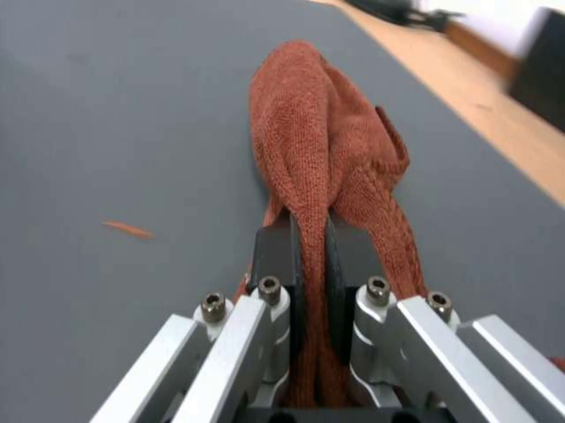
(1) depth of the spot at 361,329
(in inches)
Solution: 3 inches
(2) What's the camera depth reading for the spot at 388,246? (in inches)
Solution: 5 inches
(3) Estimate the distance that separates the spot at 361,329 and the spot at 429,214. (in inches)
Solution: 5 inches
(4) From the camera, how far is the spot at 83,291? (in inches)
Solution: 4 inches
